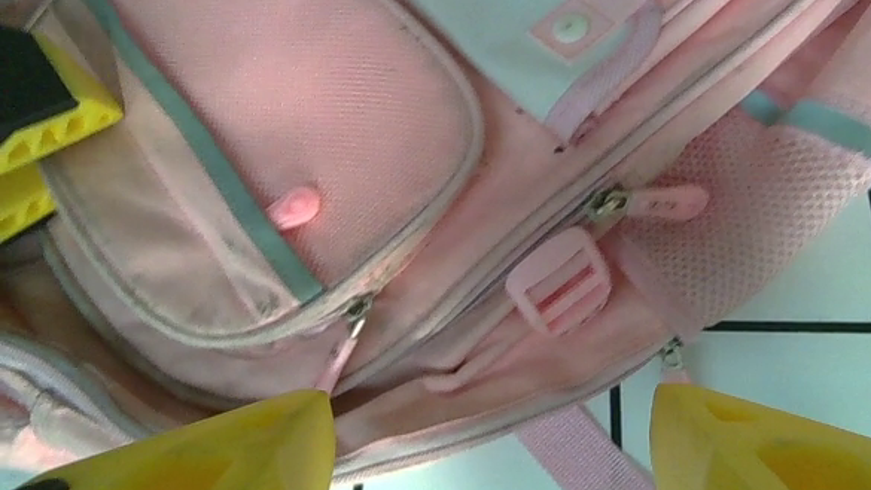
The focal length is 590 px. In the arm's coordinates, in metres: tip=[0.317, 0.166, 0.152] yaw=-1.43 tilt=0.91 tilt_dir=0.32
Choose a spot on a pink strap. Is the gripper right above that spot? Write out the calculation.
Pink strap: pixel (588, 480)
Spot straight below the gripper: (574, 446)
Error right in the image ≈ 0.004 m
Error up in the image ≈ -0.011 m
Image right, in the arm's axes = (cos(yaw), sin(yaw)) = (cos(-1.43), sin(-1.43)) = (0.140, -0.990)
Image up, in the arm's axes = (-sin(yaw), cos(yaw)) = (0.990, 0.140)
Move = error right × image right + error up × image up = 0.004 × (0.140, -0.990) + (-0.011) × (0.990, 0.140) = (-0.010, -0.005) m
New position = tip + move = (0.317, 0.166) + (-0.010, -0.005) = (0.307, 0.161) m
Distance to move = √((-0.010)² + (-0.005)²) = 0.011 m
Lined up (within 0.02 m)? 0.011 < 0.02, so yes
